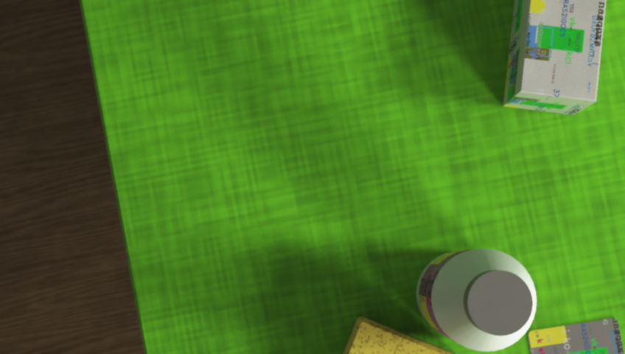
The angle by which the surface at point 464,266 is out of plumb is 27 degrees.
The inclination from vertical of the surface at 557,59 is 90 degrees.
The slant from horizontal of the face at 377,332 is 1 degree.
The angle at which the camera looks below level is 85 degrees.
